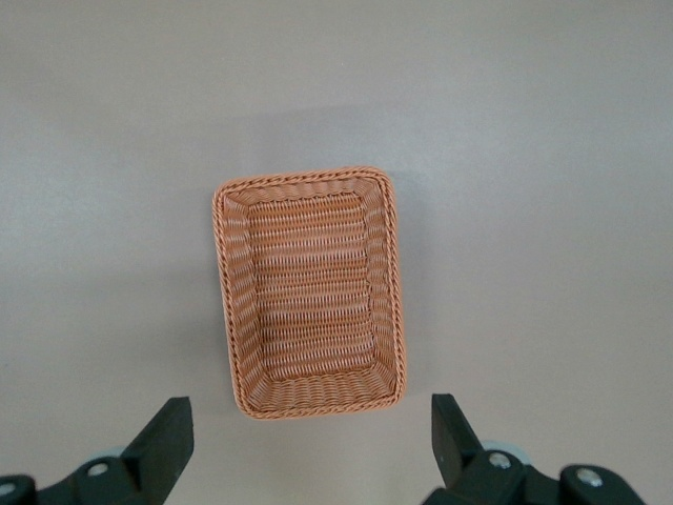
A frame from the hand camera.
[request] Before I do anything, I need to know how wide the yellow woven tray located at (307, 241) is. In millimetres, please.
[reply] 240 millimetres or so.
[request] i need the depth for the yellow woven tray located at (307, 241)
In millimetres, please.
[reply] Depth: 605 millimetres.
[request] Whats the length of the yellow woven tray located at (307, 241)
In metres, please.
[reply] Looks like 0.341 metres.
